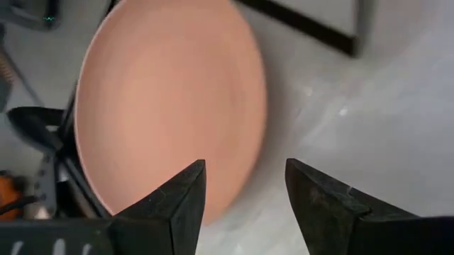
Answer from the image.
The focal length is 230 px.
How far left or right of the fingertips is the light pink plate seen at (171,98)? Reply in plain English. With respect to the gripper tips, the lateral displacement of the light pink plate seen at (171,98) is 6.2 cm left.
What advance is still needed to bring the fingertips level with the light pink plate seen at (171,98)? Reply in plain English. The along-axis distance from the fingertips to the light pink plate seen at (171,98) works out to 10.6 cm.
